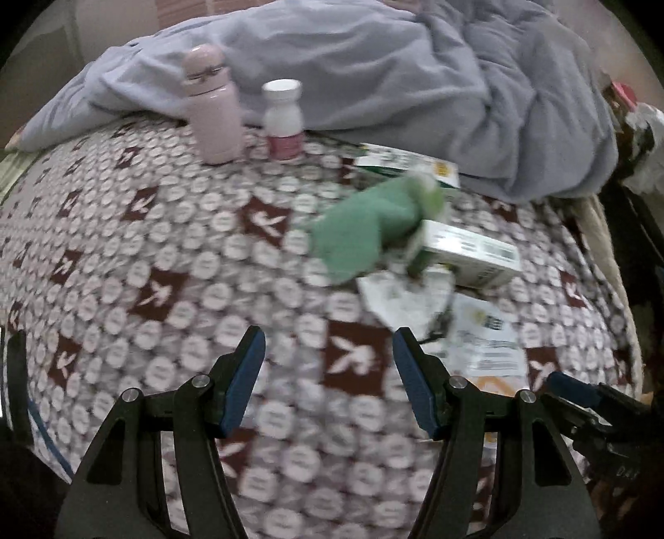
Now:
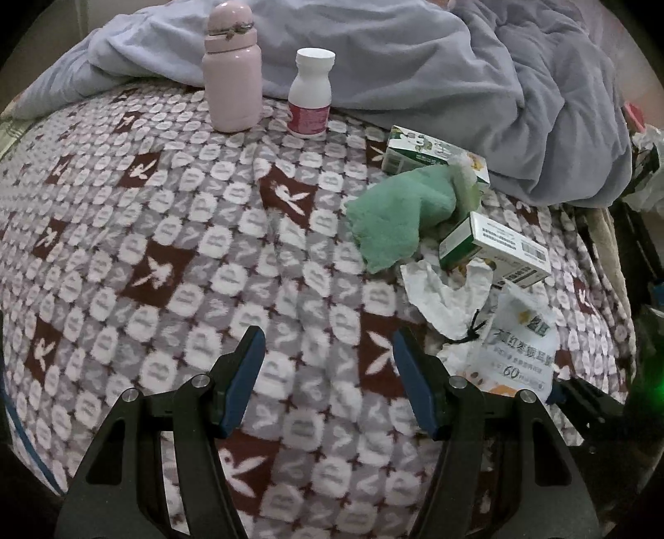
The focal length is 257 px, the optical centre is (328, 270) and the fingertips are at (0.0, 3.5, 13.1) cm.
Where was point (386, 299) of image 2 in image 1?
[351, 307]
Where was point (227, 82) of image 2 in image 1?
[207, 121]
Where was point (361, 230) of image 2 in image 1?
[322, 247]
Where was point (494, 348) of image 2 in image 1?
[465, 349]
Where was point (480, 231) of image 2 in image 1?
[432, 239]
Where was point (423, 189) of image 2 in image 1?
[380, 203]
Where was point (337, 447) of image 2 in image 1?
[303, 436]
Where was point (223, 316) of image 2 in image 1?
[210, 327]
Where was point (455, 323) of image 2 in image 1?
[415, 326]
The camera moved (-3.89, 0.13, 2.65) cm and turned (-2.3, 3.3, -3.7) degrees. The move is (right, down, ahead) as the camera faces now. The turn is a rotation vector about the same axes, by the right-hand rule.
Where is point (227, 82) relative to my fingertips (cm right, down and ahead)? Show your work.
Match in image 1: (207, 121)
Lens distortion: large, but it has little effect on this depth
Without the rotation = (207, 121) rotated by (2.3, -3.3, 3.7) degrees = (196, 94)
Parallax in x = 196 - 227 = -31 px
Pixels from centre = 196 - 328 = -132 px
Depth = (focal length * move right - pixels from centre * move ahead) / parallax = (257 * (-3.89) - (-132) * 2.65) / (-31) = (-999.73 - (-349.8)) / (-31) = -649.93 / (-31) = 21.0 cm
Right of the camera ≈ -11.2 cm
Down from the camera ≈ -20.8 cm
Offset = (right, down, depth) - fingertips = (-11.2, -20.8, 21.0) - (0.0, 3.5, 13.1) = (-11.2, -24.3, 7.9) cm
Would the fingertips close on that exact spot? no
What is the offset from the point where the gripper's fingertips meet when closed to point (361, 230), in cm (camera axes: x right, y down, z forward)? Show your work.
Match in image 1: (322, 247)
Lens distortion: small
Without the rotation = (322, 247) rotated by (2.3, -3.3, 3.7) degrees = (309, 236)
Parallax in x = 309 - 361 = -52 px
Pixels from centre = 309 - 328 = -19 px
Depth = (focal length * move right - pixels from centre * move ahead) / parallax = (257 * (-3.89) - (-19) * 2.65) / (-52) = (-999.73 - (-50.35)) / (-52) = -949.38 / (-52) = 18.3 cm
Right of the camera = (x - centre x) * depth / focal length = (361 - 328) * 18.3 / 257 = 2.3 cm
Down from the camera = (y - centre y) * depth / focal length = (230 - 270) * 18.3 / 257 = -2.8 cm
Offset = (right, down, depth) - fingertips = (2.3, -2.8, 18.3) - (0.0, 3.5, 13.1) = (2.3, -6.3, 5.2) cm
Would the fingertips close on that exact spot? no
